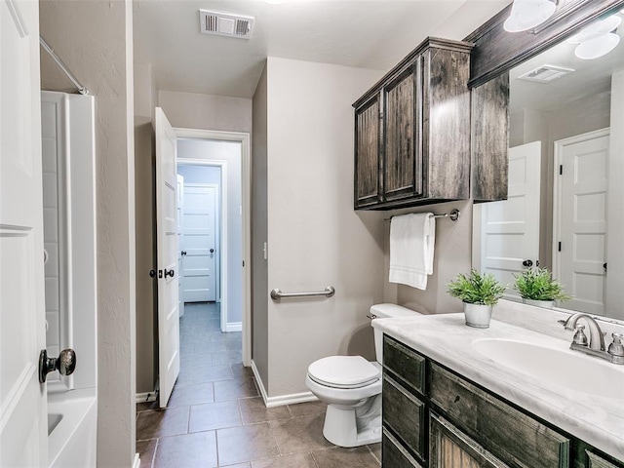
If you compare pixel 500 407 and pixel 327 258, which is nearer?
pixel 500 407

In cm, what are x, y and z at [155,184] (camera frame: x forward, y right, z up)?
(274, -122, 38)

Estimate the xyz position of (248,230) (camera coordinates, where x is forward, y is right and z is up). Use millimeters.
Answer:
(3309, -601, 32)

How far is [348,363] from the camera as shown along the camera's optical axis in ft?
7.30

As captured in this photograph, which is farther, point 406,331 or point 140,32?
point 140,32

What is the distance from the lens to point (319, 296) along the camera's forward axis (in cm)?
264

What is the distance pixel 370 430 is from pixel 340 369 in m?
0.43

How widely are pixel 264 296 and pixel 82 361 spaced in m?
1.26

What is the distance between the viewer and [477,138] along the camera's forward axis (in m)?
1.79

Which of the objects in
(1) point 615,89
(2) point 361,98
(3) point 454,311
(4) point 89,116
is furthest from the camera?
(2) point 361,98

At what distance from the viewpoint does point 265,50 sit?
2434 millimetres

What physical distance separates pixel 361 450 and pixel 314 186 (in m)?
1.74

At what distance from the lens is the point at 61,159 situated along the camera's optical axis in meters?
1.57

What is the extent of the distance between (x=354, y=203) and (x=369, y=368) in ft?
3.90

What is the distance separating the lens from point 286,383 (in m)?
2.58

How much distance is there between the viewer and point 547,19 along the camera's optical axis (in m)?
1.38

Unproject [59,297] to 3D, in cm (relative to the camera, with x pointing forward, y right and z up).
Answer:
(158, -113, -29)

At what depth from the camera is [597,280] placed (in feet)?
4.18

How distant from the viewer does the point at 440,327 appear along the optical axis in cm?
156

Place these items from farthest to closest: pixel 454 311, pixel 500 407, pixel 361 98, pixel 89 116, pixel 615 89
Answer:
1. pixel 361 98
2. pixel 454 311
3. pixel 89 116
4. pixel 615 89
5. pixel 500 407

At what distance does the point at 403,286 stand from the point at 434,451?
4.50ft

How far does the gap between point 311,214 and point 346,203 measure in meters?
0.30

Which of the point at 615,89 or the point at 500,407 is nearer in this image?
the point at 500,407
